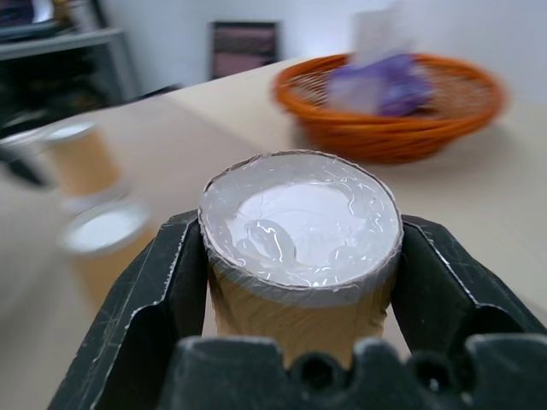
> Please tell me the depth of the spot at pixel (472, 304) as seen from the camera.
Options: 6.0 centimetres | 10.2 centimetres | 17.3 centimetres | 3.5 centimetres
6.0 centimetres
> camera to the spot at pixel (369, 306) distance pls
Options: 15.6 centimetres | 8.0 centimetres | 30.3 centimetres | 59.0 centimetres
8.0 centimetres
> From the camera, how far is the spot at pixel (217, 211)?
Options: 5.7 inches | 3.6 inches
3.6 inches
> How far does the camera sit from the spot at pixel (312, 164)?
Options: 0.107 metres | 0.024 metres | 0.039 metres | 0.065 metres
0.107 metres
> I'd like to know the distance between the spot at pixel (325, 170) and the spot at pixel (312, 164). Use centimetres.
0.5 centimetres
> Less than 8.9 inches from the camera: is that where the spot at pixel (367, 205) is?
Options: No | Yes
Yes
